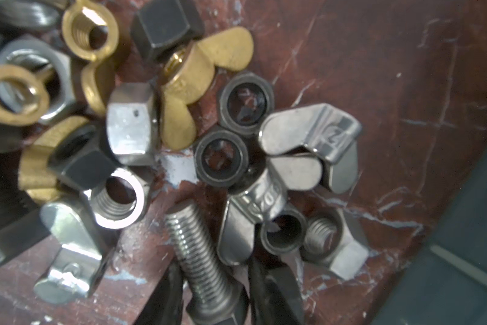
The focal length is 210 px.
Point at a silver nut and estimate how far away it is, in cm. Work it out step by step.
Pixel: (131, 114)
Endpoints: (106, 124), (157, 124)
Span in the image = 157 − 106 = 51 px
True span ≈ 1.5 cm
Depth = focal length × true span / span in the image = 210 × 1.5 / 51 = 6.2 cm
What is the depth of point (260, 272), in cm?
8.1
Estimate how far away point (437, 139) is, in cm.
9.6
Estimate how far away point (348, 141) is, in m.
0.076
